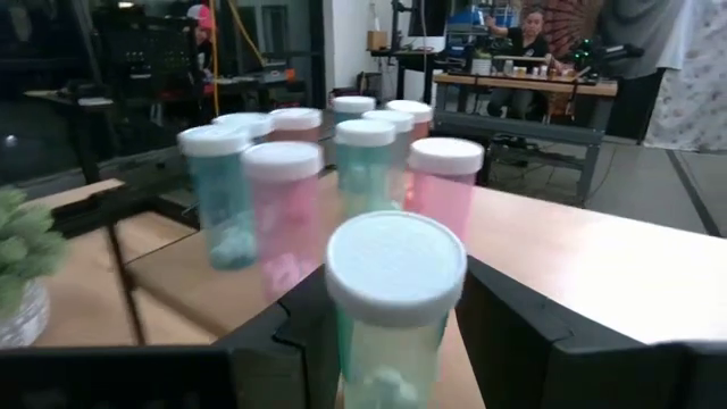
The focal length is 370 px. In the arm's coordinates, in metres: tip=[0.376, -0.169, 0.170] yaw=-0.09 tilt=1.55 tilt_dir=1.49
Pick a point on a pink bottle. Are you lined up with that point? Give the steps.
Pink bottle: pixel (284, 164)
Where the gripper would land, going straight down: (403, 364)
Error right in the picture ≈ -0.038 m
Error up in the picture ≈ 0.019 m
Picture right, in the arm's axes = (cos(yaw), sin(yaw)) = (cos(-0.09), sin(-0.09)) = (0.996, -0.090)
Picture up, in the arm's axes = (-sin(yaw), cos(yaw)) = (0.090, 0.996)
Move = error right · picture right + error up · picture up = -0.038 · (0.996, -0.090) + 0.019 · (0.090, 0.996) = (-0.036, 0.022) m
Goal = tip + move = (0.376, -0.169) + (-0.036, 0.022) = (0.340, -0.147) m
Distance to move = √((-0.036)² + 0.022²) = 0.042 m
Lined up (within 0.02 m)? 0.042 ≥ 0.02, so no
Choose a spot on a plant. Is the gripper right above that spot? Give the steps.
Plant: pixel (31, 244)
Where the gripper would land, going straight down: (403, 364)
Error right in the picture ≈ -0.273 m
Error up in the picture ≈ 0.152 m
Picture right, in the arm's axes = (cos(yaw), sin(yaw)) = (cos(-0.09), sin(-0.09)) = (0.996, -0.090)
Picture up, in the arm's axes = (-sin(yaw), cos(yaw)) = (0.090, 0.996)
Move = error right · picture right + error up · picture up = -0.273 · (0.996, -0.090) + 0.152 · (0.090, 0.996) = (-0.258, 0.176) m
Goal = tip + move = (0.376, -0.169) + (-0.258, 0.176) = (0.118, 0.007) m
Distance to move = √((-0.258)² + 0.176²) = 0.312 m
Lined up (within 0.02 m)? 0.312 ≥ 0.02, so no
